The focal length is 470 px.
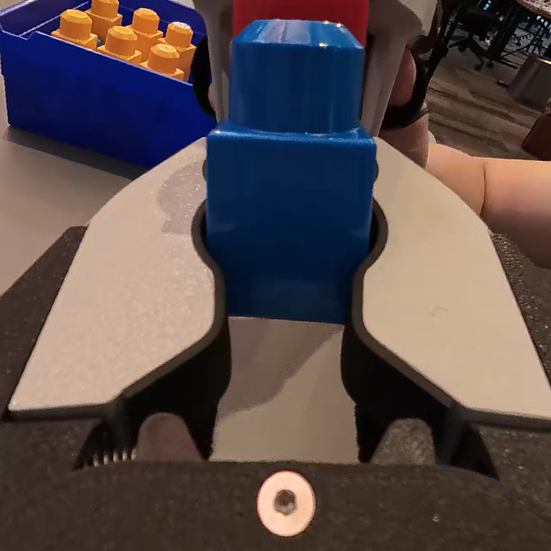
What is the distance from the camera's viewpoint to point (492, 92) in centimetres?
386.4

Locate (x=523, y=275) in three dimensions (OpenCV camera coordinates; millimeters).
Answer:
(44, -1, 84)

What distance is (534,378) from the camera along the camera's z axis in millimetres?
70

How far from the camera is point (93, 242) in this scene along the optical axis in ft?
0.297

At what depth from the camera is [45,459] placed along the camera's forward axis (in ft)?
0.208

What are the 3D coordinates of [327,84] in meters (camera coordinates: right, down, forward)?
(0.009, -0.036, 0.080)

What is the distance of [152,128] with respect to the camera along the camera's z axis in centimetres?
39.8

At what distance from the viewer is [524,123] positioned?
3.469 metres

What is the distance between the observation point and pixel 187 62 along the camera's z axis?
48.6 cm

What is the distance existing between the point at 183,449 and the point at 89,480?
1.1 centimetres

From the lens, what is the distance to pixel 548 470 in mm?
62

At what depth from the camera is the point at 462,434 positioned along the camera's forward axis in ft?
0.222

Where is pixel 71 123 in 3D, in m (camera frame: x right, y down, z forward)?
(-0.182, -0.140, 0.406)
